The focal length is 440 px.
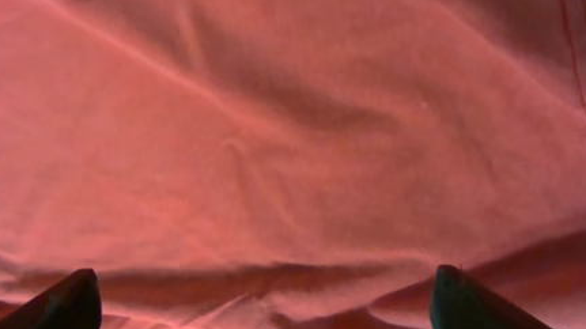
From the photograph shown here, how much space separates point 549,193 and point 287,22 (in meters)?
0.129

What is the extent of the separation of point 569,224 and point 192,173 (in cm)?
17.2

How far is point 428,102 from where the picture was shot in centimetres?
18.6

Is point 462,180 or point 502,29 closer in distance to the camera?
point 502,29

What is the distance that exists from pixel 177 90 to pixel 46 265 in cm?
17.1

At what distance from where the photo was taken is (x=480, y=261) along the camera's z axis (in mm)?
199

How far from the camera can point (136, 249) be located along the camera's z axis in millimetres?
264

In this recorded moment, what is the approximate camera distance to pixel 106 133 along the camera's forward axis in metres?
0.247

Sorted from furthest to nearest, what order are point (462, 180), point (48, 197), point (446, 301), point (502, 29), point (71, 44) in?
1. point (48, 197)
2. point (71, 44)
3. point (462, 180)
4. point (502, 29)
5. point (446, 301)

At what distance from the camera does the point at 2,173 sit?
286mm

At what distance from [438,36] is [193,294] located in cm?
19.0

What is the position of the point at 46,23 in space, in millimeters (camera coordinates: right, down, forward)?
(-141, -81, 239)

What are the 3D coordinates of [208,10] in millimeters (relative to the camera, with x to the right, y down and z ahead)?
(-40, -74, 206)

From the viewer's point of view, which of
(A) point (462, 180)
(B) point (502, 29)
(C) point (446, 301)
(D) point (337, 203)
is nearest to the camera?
(C) point (446, 301)

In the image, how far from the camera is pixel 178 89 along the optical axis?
223 millimetres

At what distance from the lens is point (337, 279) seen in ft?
0.733

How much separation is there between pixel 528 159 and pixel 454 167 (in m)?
0.027

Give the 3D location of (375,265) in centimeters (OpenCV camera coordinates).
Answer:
(3.9, 4.8, 21.5)

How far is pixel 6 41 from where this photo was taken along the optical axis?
0.828 feet

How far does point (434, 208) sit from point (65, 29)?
215mm

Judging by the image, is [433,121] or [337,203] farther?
[337,203]

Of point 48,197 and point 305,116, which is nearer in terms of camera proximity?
point 305,116

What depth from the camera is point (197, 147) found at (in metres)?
0.229
